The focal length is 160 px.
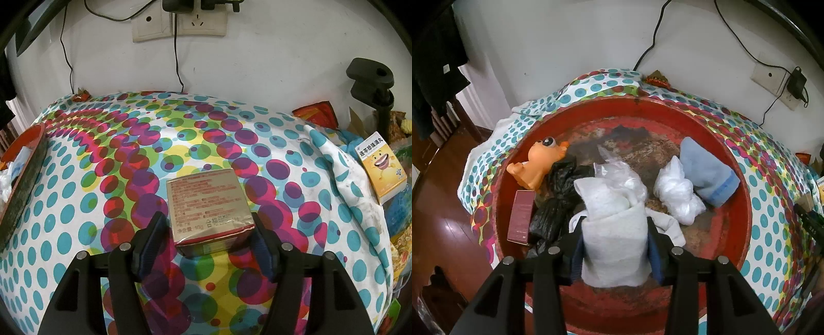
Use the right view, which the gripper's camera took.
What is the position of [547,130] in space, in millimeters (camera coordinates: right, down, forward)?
(-105, -74, 220)

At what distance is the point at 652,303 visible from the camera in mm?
125

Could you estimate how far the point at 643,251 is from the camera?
84 millimetres

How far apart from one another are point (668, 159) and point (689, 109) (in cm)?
16.5

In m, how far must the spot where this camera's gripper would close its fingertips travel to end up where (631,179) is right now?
0.049

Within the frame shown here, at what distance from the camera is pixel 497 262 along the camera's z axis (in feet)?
0.456

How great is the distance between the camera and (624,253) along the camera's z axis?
3.23 inches

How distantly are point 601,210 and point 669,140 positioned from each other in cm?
19.4

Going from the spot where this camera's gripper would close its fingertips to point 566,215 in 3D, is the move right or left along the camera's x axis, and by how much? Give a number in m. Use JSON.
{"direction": "left", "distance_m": 0.052}

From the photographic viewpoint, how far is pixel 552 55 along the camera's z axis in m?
0.366

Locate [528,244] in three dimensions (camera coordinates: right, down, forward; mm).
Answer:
(-88, 68, 132)

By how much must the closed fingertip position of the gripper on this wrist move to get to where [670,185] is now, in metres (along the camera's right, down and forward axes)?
(0.059, -0.027, 0.028)

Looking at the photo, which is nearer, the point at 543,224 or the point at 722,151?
the point at 543,224

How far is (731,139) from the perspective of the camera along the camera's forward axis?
0.821 feet

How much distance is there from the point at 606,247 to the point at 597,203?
0.026m

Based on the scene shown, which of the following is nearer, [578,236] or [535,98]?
[578,236]

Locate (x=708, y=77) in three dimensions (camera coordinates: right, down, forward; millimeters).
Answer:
(225, -241, 273)

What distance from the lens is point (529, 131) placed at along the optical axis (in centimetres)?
20.1

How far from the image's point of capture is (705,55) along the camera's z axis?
0.232 m

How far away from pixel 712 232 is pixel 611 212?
0.152 m

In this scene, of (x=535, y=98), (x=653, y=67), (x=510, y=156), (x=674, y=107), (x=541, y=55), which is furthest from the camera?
(x=535, y=98)

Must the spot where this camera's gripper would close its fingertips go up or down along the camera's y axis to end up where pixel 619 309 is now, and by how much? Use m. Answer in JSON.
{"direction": "down", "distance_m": 0.102}

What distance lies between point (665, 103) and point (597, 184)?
206 millimetres

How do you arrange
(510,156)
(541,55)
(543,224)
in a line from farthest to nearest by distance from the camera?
(541,55), (510,156), (543,224)

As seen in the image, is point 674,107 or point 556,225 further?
point 674,107

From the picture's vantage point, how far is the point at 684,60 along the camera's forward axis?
0.883ft

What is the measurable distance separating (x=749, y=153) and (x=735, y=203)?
6.29 inches
